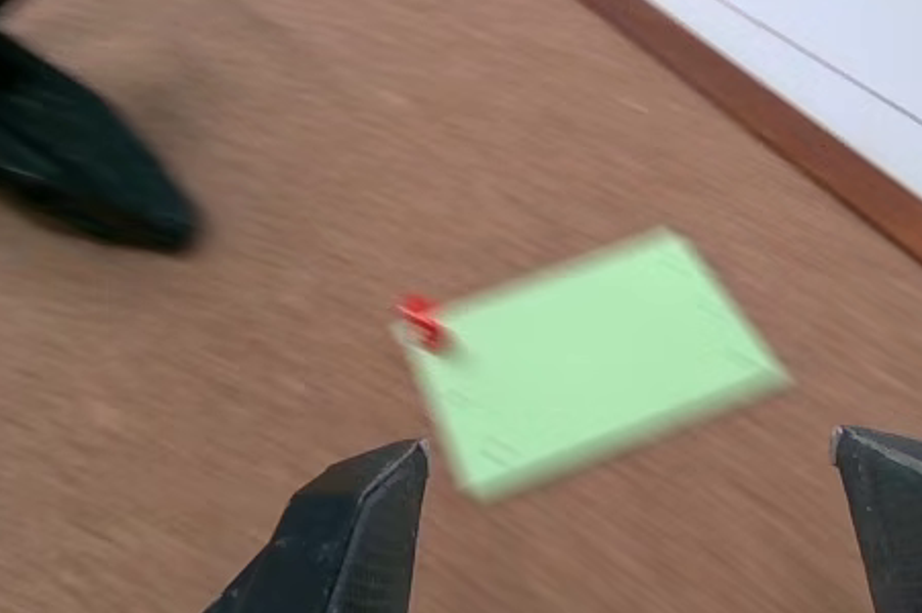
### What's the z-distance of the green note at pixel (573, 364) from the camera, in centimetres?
18.5

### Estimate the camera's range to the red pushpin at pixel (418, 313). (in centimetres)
18.8

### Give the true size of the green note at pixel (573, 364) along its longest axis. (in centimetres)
7.7

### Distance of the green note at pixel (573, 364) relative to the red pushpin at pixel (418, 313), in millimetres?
38

